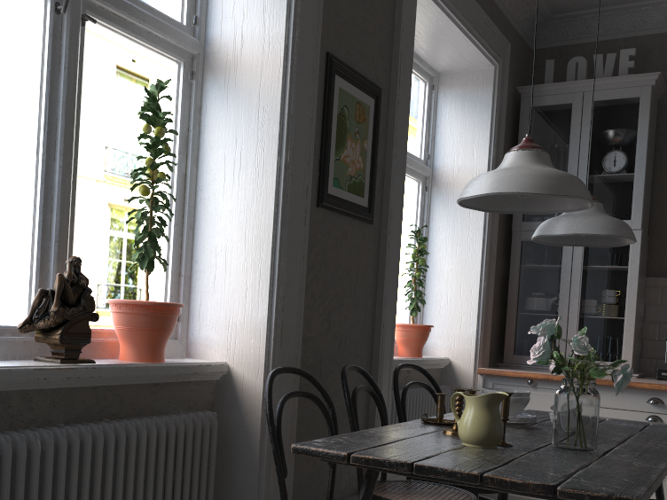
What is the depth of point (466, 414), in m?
2.518
